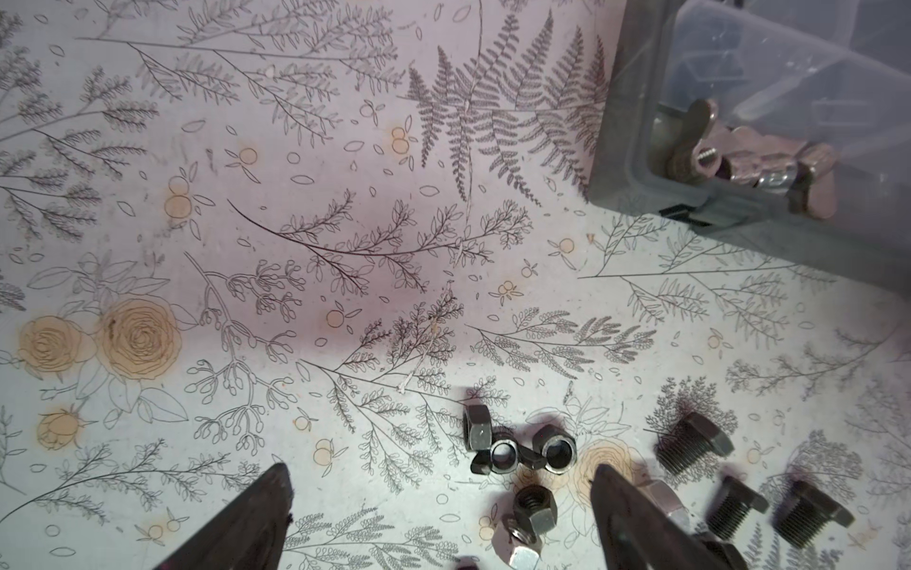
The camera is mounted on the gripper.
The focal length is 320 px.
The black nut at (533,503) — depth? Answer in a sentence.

The black nut at (533,503) appears at a camera distance of 17.7 cm.

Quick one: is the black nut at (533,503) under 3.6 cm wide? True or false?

True.

